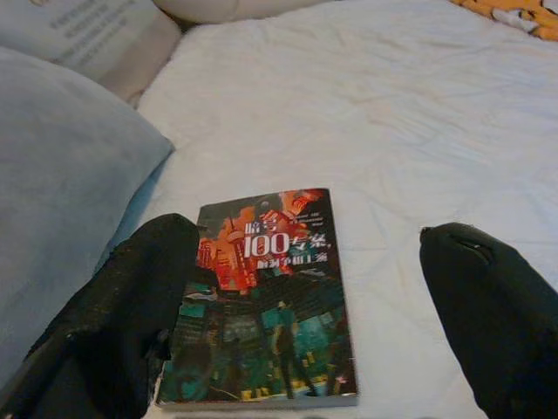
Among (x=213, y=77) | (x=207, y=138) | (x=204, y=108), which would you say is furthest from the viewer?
(x=213, y=77)

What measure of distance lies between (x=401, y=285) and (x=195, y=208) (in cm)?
24.2

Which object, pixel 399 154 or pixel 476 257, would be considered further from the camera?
pixel 399 154

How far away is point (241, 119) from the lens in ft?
1.865

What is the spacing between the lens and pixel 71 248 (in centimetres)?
28.7

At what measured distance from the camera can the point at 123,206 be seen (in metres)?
0.374

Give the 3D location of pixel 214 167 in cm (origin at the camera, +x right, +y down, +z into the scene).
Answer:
(-8.8, -6.1, 47.5)

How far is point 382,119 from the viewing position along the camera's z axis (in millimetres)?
506

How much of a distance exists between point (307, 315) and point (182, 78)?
24.94 inches

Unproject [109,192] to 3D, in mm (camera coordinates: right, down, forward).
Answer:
(-168, -20, 350)

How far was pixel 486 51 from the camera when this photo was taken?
2.028ft

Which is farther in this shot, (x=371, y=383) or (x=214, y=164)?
(x=214, y=164)

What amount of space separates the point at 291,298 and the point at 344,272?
0.058m

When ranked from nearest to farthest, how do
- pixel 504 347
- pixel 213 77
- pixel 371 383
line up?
pixel 504 347 → pixel 371 383 → pixel 213 77

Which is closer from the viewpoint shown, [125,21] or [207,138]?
[207,138]

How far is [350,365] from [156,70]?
2.497 ft

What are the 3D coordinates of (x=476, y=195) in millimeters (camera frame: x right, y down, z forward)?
(203, -18, 367)

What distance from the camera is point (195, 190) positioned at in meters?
0.443

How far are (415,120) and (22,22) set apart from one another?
1.893ft

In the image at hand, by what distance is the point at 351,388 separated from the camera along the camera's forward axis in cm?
24.0

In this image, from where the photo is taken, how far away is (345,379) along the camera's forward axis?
245 mm

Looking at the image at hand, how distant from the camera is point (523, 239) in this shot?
0.319 m

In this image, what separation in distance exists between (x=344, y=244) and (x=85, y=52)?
565 mm
